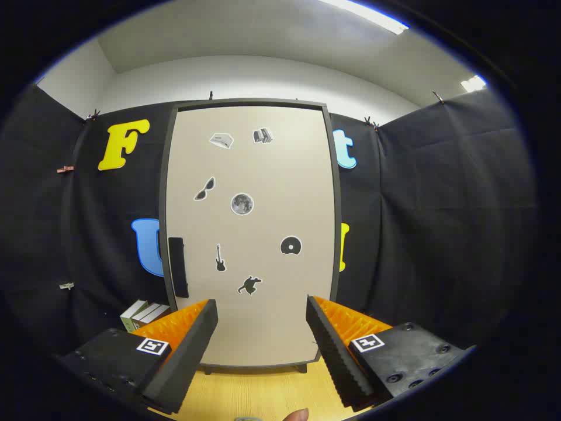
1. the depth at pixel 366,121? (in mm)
1263
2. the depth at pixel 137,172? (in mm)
715
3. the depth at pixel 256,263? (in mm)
364
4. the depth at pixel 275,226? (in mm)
376
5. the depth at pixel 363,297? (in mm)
1180
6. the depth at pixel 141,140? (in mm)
724
